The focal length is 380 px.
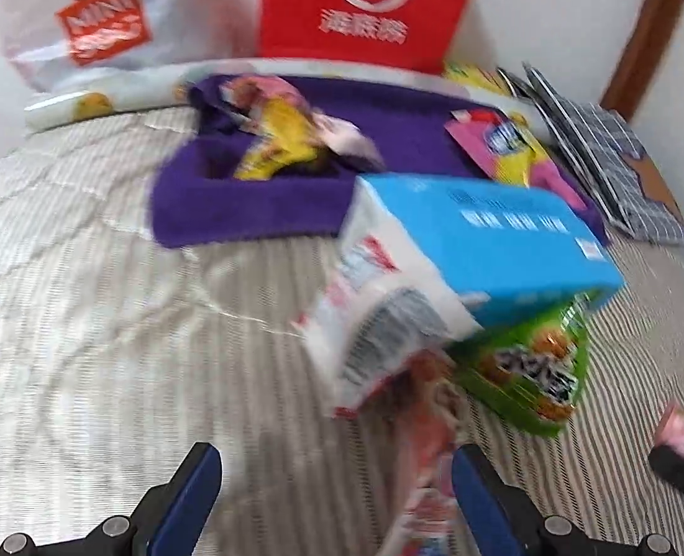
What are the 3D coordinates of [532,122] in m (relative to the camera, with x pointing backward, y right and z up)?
(-0.447, 0.255, 0.225)

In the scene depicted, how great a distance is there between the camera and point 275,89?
0.926ft

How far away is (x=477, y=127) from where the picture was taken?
0.312 m

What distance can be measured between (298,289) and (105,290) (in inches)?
4.43

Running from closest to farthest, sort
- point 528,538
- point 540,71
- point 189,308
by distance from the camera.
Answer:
point 528,538, point 189,308, point 540,71

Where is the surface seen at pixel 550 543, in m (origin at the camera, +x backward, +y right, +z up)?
(-0.056, 0.044, -0.052)

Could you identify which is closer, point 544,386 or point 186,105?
point 544,386

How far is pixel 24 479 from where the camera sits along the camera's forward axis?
0.110 metres

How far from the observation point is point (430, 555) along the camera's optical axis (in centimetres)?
11.5

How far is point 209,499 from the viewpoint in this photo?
8.9 centimetres

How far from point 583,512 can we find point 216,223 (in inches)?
10.41

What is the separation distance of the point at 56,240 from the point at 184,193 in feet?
0.351

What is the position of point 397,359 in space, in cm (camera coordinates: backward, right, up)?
(-13.8, 2.1, -3.0)

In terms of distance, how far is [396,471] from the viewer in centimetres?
15.0

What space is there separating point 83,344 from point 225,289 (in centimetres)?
8.4

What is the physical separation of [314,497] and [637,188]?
576mm

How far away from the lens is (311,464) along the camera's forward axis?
146 mm

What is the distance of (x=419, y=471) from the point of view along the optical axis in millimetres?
135

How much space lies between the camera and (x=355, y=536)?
0.421 feet

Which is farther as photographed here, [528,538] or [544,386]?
[544,386]

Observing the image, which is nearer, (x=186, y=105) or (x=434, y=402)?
(x=434, y=402)

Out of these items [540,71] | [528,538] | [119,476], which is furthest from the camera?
[540,71]

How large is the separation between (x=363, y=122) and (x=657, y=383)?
0.353 m
